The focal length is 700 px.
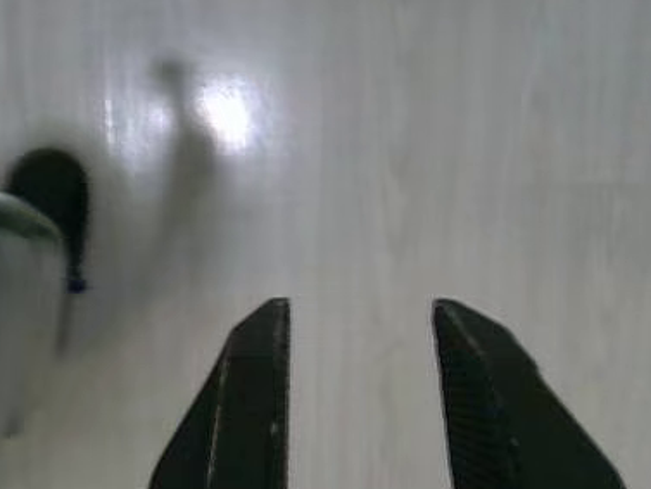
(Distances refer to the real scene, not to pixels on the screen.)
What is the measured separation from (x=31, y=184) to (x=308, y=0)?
282 mm

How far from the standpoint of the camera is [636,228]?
0.716 metres

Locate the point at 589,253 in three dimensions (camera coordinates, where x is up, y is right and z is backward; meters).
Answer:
(-0.008, 0.264, -0.709)

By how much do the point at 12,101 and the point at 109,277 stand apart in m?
0.171

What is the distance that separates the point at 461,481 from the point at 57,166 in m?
0.555

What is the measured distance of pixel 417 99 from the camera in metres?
0.642

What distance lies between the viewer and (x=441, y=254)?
0.687 meters

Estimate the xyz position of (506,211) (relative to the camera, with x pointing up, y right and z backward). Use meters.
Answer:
(0.032, 0.177, -0.692)

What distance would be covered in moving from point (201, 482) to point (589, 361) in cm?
72.8

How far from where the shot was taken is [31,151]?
1.910 feet

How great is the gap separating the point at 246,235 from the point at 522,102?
0.948 ft

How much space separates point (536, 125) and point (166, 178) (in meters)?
0.351

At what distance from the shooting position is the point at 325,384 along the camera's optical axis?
693 millimetres

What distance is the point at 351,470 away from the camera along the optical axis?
71.8 cm

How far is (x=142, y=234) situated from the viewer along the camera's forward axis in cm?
62.7

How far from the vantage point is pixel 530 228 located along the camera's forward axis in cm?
69.2

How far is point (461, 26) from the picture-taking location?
0.641 metres

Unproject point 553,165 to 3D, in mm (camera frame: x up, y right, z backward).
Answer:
(77, 220, -682)
